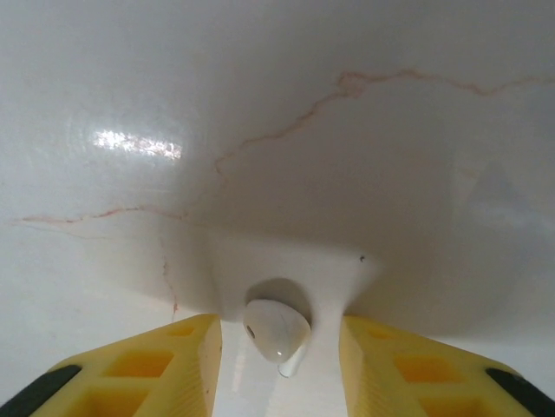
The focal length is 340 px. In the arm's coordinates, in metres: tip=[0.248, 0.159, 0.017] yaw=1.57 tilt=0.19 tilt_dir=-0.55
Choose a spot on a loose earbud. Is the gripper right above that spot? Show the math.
Loose earbud: at (276, 328)
Spot straight below the gripper: (280, 330)
Gap right in the image ≈ -0.001 m
Gap up in the image ≈ 0.008 m
Image right, in the arm's axes = (cos(yaw), sin(yaw)) = (cos(1.57), sin(1.57)) = (0.001, 1.000)
Image up, in the arm's axes = (-sin(yaw), cos(yaw)) = (-1.000, 0.001)
Move = gap right × image right + gap up × image up = -0.001 × (0.001, 1.000) + 0.008 × (-1.000, 0.001) = (-0.008, -0.001) m
Target = tip + move = (0.248, 0.159) + (-0.008, -0.001) = (0.240, 0.158) m
Distance to move = √((-0.008)² + (-0.001)²) = 0.008 m
Lined up (within 0.02 m)? 0.008 < 0.02, so yes
